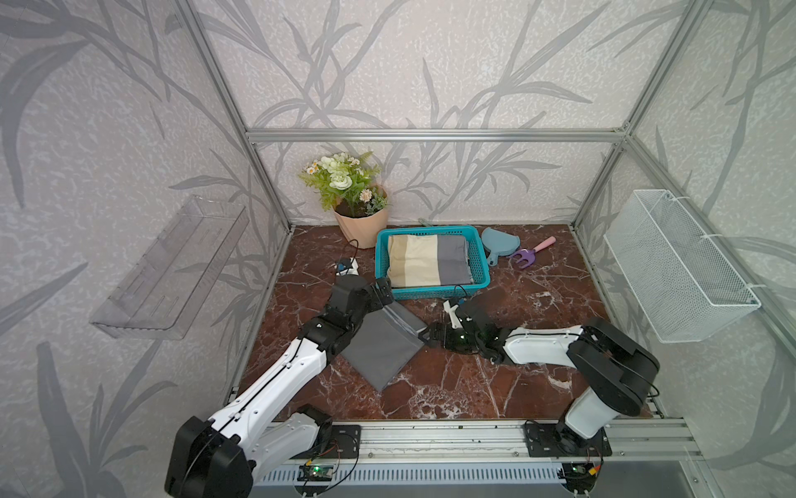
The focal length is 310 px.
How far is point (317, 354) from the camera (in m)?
0.529
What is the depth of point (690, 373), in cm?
76.7
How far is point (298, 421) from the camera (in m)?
0.621
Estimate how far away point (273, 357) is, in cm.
89.1
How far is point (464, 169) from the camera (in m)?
1.097
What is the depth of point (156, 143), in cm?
66.4
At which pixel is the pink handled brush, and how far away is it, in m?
(550, 240), 1.167 m
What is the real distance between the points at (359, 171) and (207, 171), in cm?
41.0
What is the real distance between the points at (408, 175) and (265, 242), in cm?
58.4
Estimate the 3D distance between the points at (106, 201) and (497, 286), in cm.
99.7
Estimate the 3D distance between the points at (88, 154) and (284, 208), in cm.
67.6
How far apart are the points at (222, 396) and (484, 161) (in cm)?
108.9
